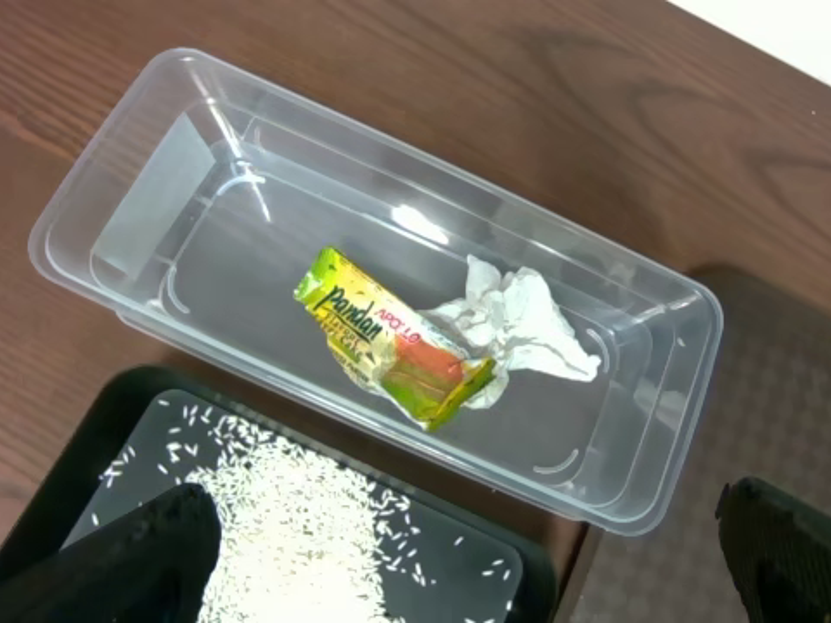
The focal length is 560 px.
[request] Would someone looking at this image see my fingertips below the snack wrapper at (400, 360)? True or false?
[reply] True.
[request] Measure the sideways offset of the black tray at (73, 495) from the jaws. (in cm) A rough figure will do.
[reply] 22 centimetres left.
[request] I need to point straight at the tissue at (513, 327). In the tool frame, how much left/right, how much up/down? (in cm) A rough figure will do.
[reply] 3 centimetres right and 9 centimetres down.
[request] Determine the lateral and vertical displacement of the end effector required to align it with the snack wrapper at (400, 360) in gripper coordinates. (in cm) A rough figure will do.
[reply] 4 centimetres left and 10 centimetres down.
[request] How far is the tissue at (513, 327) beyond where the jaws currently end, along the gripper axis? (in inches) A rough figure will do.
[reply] 9 inches.
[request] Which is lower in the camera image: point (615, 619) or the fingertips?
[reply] Point (615, 619).
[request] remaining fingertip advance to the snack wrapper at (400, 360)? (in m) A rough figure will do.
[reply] 0.22 metres.
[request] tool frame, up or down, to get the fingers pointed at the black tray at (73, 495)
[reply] Down.
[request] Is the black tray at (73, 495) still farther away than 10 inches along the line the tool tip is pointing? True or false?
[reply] False.
